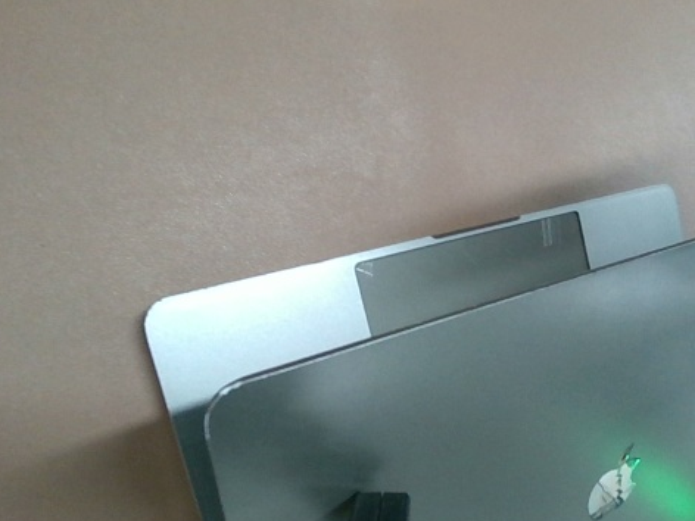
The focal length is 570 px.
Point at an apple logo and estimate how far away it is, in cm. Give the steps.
Position in the image: (616, 489)
Endpoints: (589, 513), (640, 459)
Size in the image = sqrt((640 - 589)^2 + (513 - 459)^2) = 74 px
Actual size ≈ 3.6 cm
Depth = focal length * actual size / size in the image = 570 * 3.6 / 74 = 27.7 cm
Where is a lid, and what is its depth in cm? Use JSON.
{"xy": [532, 395], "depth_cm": 20.3}
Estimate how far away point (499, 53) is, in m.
0.291
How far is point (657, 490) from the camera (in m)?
0.291
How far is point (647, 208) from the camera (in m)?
0.336
